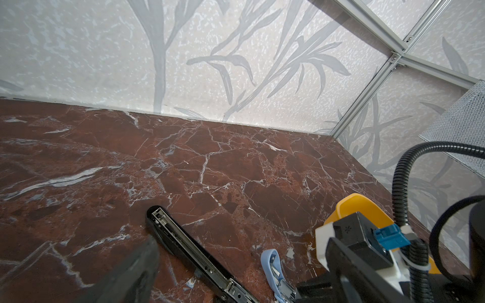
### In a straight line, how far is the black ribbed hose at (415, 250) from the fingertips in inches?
about 5.3 inches

